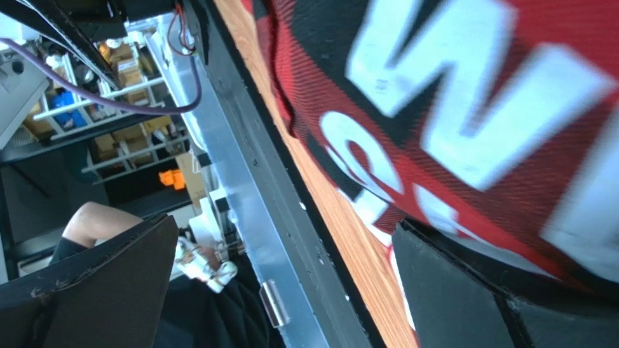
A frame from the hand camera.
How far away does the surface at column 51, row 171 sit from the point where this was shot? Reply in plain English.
The distance from the camera to the surface at column 51, row 171 comes out to 523.6 cm.

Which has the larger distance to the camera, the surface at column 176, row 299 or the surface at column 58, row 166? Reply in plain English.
Looking at the surface at column 176, row 299 and the surface at column 58, row 166, the one further back is the surface at column 58, row 166.

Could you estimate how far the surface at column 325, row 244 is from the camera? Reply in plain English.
As far as I can tell, the surface at column 325, row 244 is 28.9 cm from the camera.

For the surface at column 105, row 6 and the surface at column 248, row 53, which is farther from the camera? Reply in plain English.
Seen from the camera, of the surface at column 105, row 6 and the surface at column 248, row 53 the further one is the surface at column 105, row 6.

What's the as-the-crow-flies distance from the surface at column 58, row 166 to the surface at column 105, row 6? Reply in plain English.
The straight-line distance between the surface at column 58, row 166 and the surface at column 105, row 6 is 579.7 cm.

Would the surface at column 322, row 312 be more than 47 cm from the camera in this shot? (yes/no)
No.

